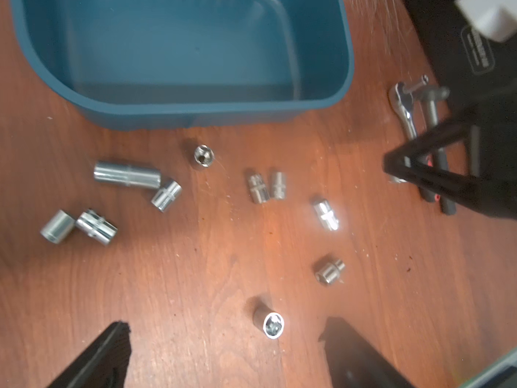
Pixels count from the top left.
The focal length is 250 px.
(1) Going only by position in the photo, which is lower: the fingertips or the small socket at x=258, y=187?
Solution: The fingertips.
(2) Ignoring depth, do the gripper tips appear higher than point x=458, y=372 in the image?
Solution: Yep.
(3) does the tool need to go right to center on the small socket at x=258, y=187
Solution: Yep
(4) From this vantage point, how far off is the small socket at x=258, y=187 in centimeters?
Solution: Approximately 23.4 cm.
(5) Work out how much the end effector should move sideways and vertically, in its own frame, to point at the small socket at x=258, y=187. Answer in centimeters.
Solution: 2.6 cm right, 2.0 cm down.
